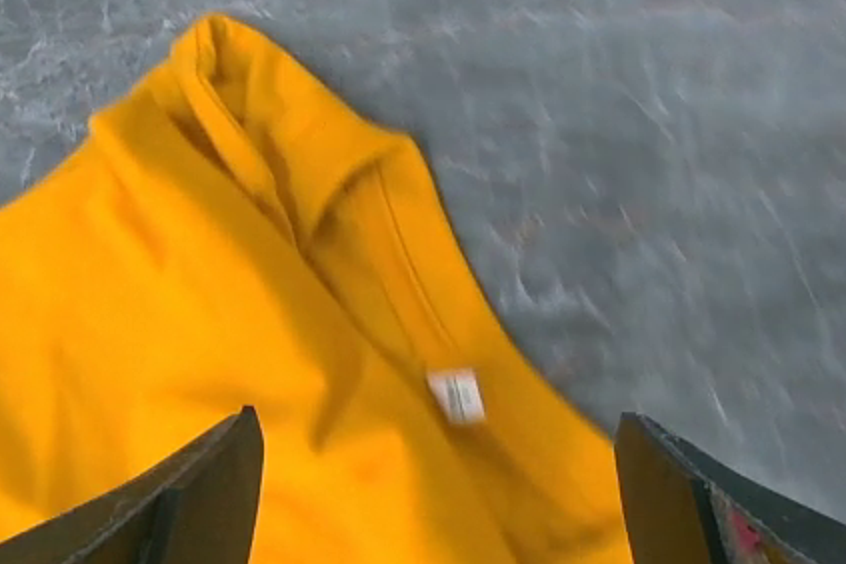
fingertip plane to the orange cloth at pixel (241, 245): 3.1 inches
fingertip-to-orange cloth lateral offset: Left 2.2 inches
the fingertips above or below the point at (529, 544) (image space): Above
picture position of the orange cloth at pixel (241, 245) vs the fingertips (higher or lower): Higher
